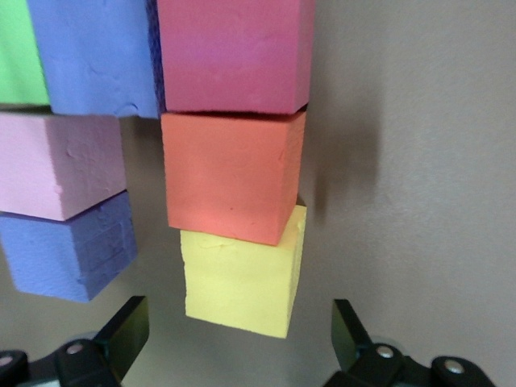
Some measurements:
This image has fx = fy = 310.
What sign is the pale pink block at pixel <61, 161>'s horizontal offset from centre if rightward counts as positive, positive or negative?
negative
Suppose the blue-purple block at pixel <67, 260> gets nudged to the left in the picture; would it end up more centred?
no
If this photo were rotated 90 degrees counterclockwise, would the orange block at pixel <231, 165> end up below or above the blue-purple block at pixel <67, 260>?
above
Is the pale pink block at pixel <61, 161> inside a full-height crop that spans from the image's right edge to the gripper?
no
